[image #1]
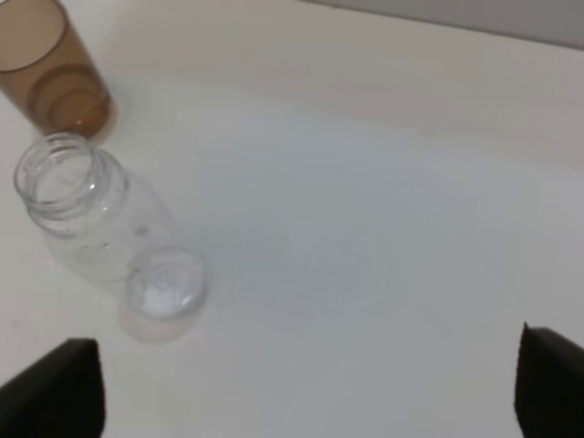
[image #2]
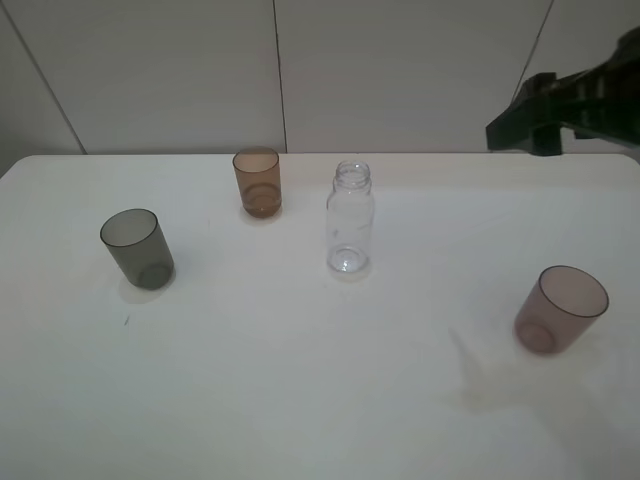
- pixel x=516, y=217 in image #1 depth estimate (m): 0.410
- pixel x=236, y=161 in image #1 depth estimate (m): 0.440
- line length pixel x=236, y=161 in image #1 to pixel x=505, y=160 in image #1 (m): 0.209
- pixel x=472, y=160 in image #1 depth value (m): 0.432
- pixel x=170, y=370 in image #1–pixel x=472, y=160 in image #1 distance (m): 0.271
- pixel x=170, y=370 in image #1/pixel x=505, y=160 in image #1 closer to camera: pixel x=170, y=370 in image #1
